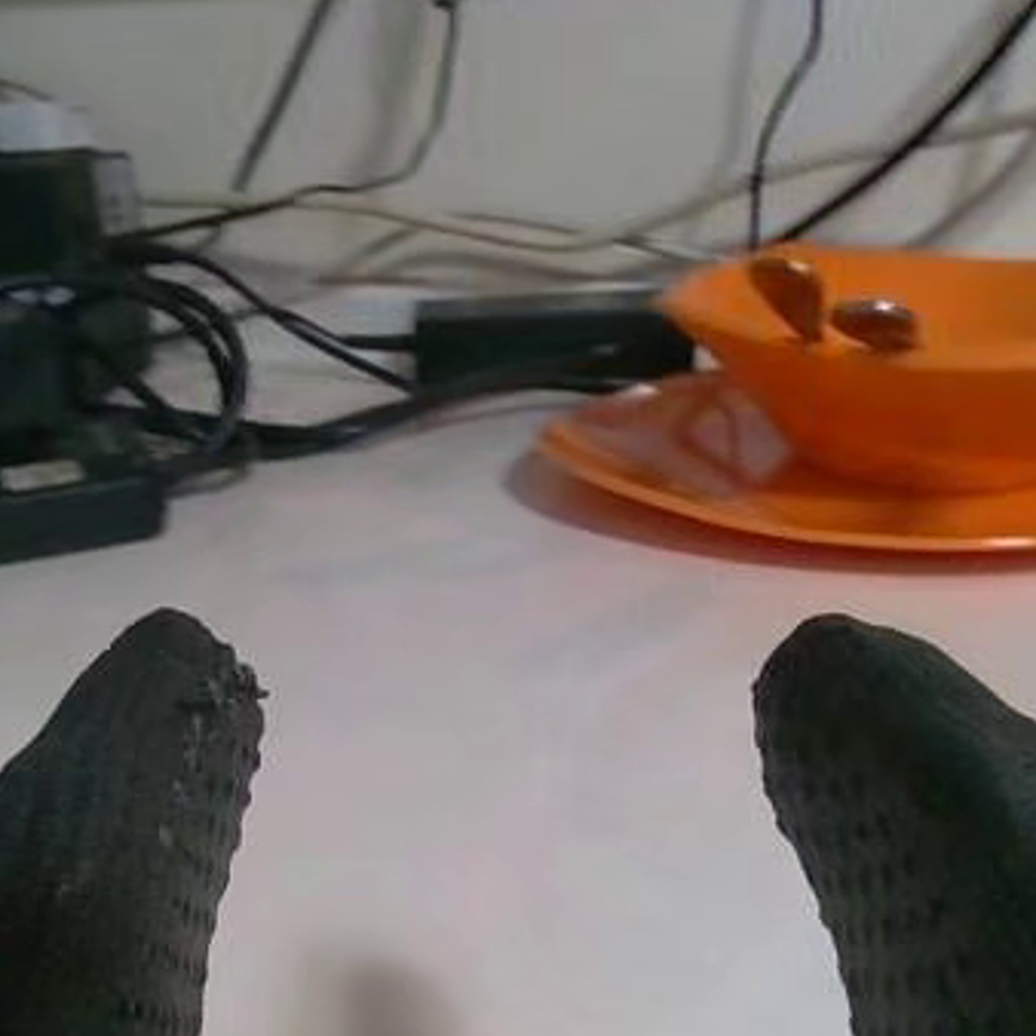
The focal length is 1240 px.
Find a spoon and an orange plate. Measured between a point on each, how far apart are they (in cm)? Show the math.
Spoon: pixel (789, 286), depth ≈ 33.3 cm
Orange plate: pixel (681, 445), depth ≈ 44.0 cm
Offset across the image ≈ 3.0 cm
Depth offset = 44.0 - 33.3 = 10.7 cm
Total distance = sqrt(offset across the image^2 + depth offset^2) = sqrt(3.0^2 + 10.7^2) = 11.1 cm
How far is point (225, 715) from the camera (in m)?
0.092
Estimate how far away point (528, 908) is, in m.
0.221
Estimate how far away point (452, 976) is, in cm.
20.5
